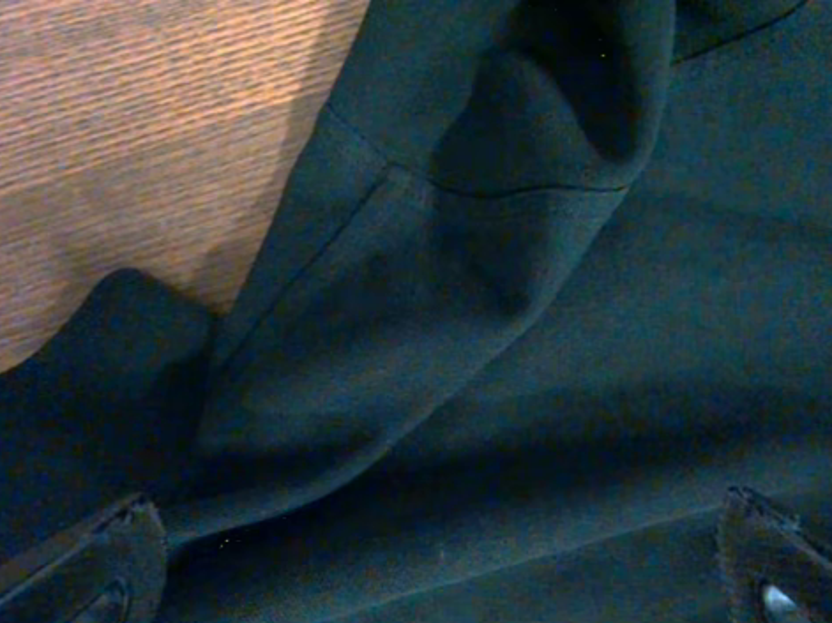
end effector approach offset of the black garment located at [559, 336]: 93 millimetres
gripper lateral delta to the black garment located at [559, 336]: 37 millimetres to the right
